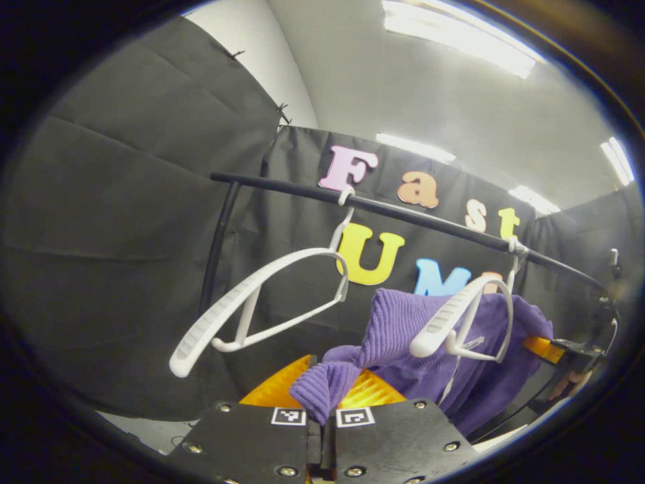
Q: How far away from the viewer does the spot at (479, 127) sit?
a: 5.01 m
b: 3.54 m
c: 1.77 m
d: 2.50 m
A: c
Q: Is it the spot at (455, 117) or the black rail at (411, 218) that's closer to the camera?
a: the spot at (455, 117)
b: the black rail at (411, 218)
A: b
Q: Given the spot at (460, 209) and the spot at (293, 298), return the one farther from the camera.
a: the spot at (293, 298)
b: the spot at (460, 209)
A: b
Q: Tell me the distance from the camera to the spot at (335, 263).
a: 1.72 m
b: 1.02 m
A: b
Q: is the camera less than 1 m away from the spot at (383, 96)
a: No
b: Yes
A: a
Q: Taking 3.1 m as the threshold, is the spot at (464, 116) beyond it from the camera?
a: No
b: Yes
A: a
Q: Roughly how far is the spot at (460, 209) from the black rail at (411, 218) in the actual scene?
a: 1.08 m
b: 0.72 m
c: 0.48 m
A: a
